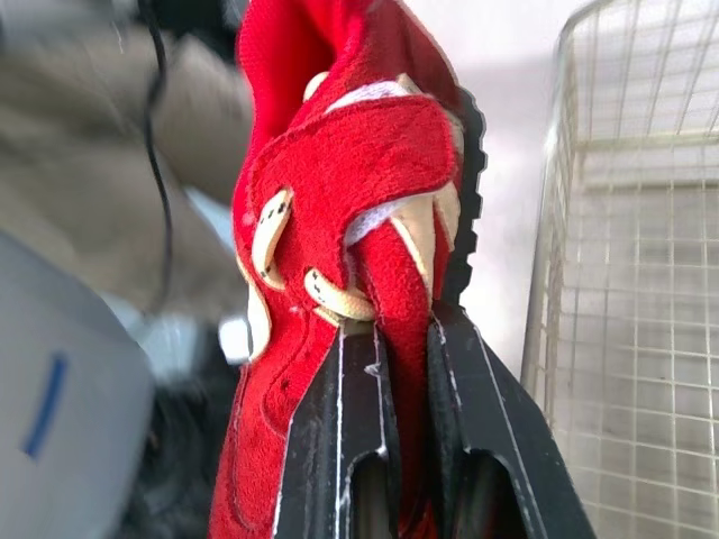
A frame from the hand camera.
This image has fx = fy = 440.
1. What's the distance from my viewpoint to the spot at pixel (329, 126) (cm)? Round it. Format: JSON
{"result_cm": 9}
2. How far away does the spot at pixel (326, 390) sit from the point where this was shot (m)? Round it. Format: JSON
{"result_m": 0.07}
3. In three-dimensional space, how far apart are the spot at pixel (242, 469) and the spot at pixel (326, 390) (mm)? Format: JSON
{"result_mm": 53}
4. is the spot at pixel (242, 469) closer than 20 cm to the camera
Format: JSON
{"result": true}
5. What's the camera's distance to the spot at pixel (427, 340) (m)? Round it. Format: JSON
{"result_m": 0.08}
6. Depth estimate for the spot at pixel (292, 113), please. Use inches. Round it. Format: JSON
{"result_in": 5}
